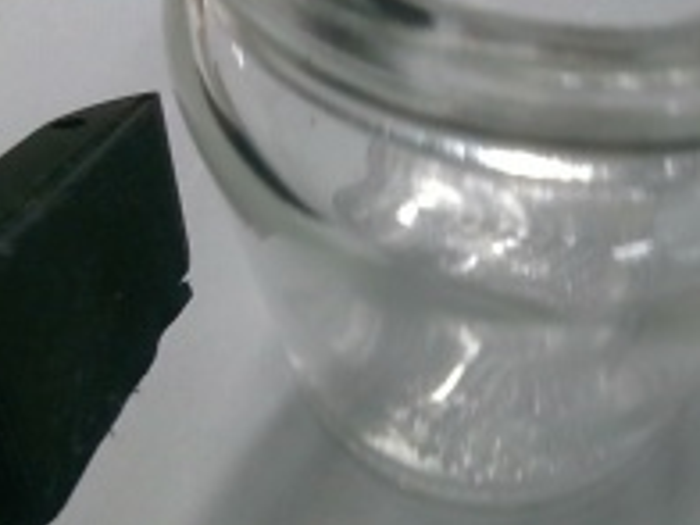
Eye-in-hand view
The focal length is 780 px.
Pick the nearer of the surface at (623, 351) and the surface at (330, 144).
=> surface at (623, 351)
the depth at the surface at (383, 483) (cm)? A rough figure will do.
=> 13
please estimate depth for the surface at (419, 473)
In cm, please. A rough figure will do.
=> 13
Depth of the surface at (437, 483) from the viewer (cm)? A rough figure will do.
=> 13
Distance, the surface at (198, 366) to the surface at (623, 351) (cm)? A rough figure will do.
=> 7
